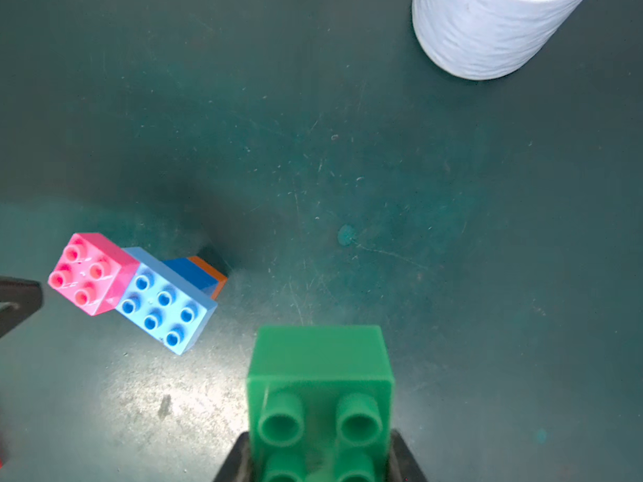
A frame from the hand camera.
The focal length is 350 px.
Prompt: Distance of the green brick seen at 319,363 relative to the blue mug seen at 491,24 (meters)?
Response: They're about 0.23 m apart.

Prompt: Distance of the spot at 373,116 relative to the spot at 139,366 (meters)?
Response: They're about 0.27 m apart.

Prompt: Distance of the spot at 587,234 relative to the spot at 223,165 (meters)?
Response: They're about 0.29 m apart.

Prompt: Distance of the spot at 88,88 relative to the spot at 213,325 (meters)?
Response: They're about 0.22 m apart.

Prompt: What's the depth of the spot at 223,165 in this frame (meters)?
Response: It's roughly 0.29 m from the lens.

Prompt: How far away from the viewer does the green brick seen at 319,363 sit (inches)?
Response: The camera is 3 in from the green brick seen at 319,363.

